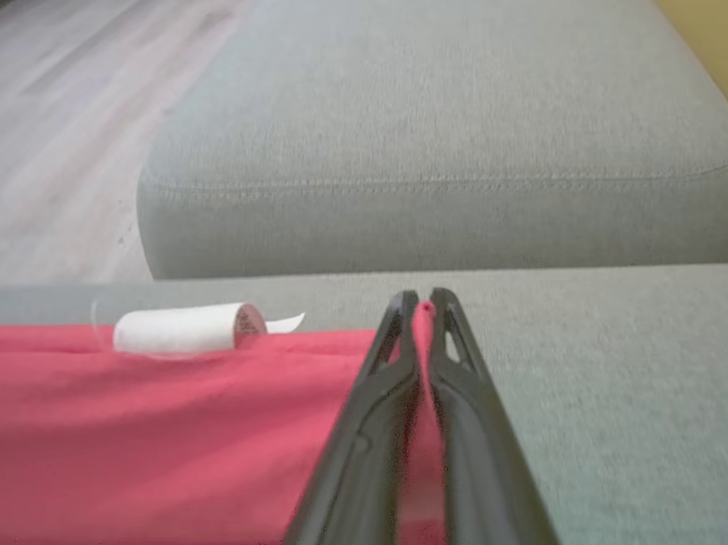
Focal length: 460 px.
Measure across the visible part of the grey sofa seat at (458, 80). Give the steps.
True size ≈ 49.5 cm
Opposite edges: (192, 88), (705, 73)
Size in the image = √((705 - 192)² + (88 - 73)²) = 513 px
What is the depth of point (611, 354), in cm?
20.5
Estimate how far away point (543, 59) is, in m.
0.421
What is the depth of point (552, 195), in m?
0.354
